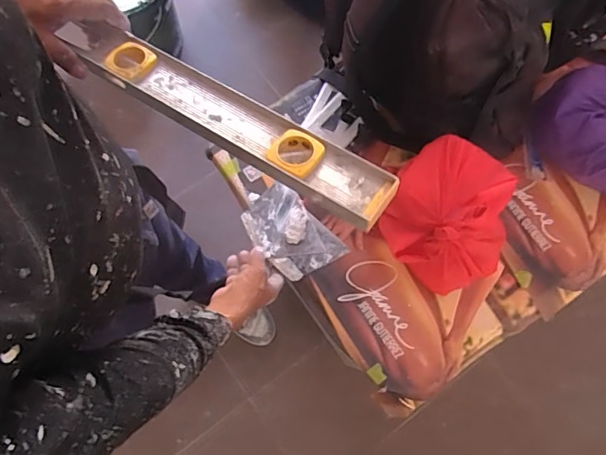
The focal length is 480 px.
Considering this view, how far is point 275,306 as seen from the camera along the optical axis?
1408 mm

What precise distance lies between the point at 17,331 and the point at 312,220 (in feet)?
1.863

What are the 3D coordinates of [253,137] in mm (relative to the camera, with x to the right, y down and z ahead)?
(-50, -89, 477)

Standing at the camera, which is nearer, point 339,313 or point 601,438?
point 339,313

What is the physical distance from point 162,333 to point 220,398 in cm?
98.3

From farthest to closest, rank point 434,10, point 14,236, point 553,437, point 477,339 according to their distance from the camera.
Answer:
point 553,437, point 477,339, point 434,10, point 14,236

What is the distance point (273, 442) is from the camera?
1385 millimetres

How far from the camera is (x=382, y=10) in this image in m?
0.543

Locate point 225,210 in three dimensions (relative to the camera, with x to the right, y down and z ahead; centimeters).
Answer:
(-24.1, -5.4, 150.5)

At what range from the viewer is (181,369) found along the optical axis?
482 mm

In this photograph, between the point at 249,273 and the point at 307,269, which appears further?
the point at 307,269

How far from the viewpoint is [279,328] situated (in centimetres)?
141.0

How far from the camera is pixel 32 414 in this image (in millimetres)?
297

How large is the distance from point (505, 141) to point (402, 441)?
0.941 m

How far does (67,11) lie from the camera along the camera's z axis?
20.04 inches

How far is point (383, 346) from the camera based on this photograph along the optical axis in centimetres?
75.2

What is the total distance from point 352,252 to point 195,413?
888 mm

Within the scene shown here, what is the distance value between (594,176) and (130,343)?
713mm

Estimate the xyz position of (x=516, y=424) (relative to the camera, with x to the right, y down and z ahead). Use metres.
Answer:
(0.635, 0.587, 1.438)

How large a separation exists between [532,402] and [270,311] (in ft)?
2.787

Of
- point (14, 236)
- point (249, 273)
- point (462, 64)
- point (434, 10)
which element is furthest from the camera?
point (249, 273)

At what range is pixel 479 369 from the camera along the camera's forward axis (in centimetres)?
147.0

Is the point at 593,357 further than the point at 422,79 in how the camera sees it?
Yes
